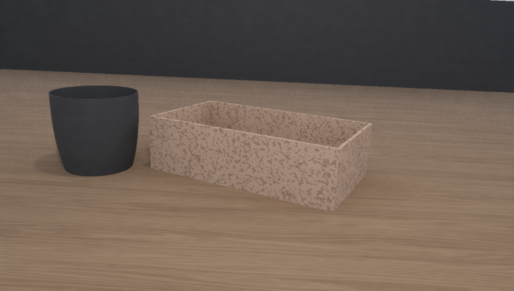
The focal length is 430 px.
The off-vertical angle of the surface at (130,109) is 1 deg.
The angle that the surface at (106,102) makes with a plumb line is 0 deg.
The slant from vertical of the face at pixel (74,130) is 3 deg.
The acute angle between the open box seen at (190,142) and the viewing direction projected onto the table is 63 deg.
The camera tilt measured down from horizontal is 16 deg.
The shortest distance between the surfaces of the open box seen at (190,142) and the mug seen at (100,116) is 14 mm.
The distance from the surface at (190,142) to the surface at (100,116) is 90 mm.
